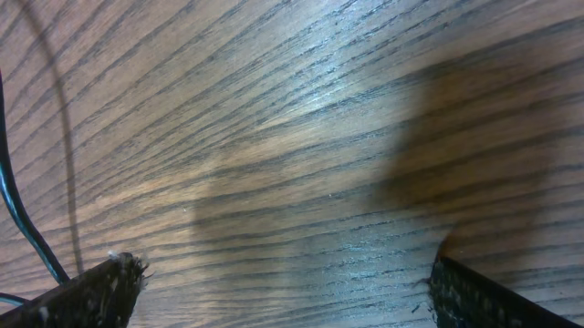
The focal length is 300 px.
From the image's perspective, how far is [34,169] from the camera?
149mm

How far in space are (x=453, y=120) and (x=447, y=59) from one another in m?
0.016

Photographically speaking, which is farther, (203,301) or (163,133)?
(203,301)

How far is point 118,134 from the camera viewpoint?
12.3 cm

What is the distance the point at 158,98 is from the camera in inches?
4.38

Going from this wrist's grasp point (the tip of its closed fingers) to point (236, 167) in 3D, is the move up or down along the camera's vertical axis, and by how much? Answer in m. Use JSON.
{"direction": "up", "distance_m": 0.033}

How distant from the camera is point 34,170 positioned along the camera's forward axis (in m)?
0.149

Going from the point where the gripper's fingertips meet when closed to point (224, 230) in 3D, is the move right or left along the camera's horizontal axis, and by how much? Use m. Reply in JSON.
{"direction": "left", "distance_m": 0.026}

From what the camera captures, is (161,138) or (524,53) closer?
(524,53)

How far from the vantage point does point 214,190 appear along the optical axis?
0.115 m

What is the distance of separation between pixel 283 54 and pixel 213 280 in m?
0.099

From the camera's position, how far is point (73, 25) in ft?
0.375

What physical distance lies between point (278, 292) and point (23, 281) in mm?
179

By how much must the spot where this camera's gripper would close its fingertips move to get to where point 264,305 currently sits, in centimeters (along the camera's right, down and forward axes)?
(-1.0, 2.6, 3.0)

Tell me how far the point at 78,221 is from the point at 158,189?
61 millimetres

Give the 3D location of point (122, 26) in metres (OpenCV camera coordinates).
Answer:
(-0.061, -0.050, 0.107)

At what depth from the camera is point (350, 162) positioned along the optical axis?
9.5 centimetres

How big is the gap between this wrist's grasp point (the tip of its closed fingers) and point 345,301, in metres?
0.032

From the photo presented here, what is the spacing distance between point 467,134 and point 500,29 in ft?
0.088

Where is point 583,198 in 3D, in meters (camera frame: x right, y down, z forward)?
(0.077, 0.009, 0.077)

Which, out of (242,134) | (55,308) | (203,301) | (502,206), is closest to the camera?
(55,308)

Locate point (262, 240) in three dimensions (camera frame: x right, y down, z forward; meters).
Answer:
(-0.011, 0.031, 0.115)

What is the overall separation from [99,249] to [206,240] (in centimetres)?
6.9

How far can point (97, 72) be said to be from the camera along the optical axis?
0.384 ft

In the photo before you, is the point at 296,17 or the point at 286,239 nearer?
the point at 296,17

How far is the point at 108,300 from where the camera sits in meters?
0.078

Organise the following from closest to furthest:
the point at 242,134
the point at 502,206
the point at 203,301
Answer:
the point at 502,206 < the point at 242,134 < the point at 203,301
